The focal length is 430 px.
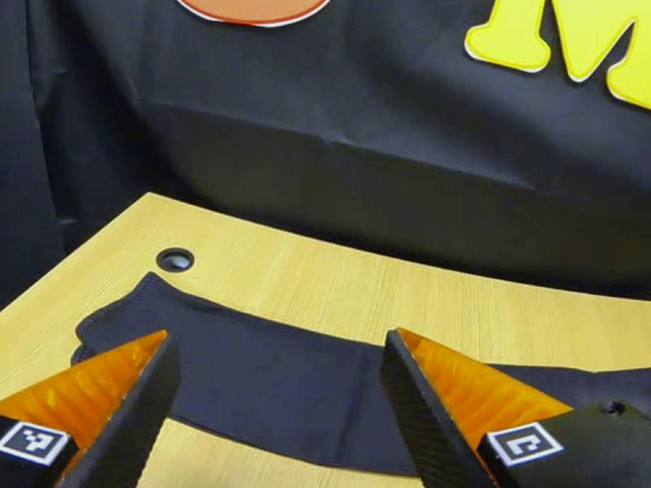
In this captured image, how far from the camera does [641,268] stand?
0.578 metres

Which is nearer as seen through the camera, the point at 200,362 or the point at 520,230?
the point at 200,362

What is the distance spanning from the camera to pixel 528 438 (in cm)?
7.9

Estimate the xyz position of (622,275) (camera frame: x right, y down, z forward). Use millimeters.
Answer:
(508, 88, 593)

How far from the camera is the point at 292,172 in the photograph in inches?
23.94

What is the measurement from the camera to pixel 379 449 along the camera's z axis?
13.84 inches

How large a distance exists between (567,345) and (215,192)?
23.80 inches

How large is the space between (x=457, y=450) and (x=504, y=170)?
1.713 feet

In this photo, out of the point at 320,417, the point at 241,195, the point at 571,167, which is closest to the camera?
the point at 320,417

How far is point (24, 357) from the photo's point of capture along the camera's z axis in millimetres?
358

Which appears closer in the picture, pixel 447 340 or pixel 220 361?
pixel 220 361

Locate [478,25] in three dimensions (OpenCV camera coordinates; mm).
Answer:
(201, -300, 438)

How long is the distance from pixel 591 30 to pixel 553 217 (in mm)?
303

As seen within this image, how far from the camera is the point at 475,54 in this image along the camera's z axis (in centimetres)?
45.7

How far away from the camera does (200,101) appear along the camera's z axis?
569 mm

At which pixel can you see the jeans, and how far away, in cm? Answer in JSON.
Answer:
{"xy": [280, 390], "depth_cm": 39.4}

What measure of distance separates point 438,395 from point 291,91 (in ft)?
1.705

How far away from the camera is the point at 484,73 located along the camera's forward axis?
467 mm
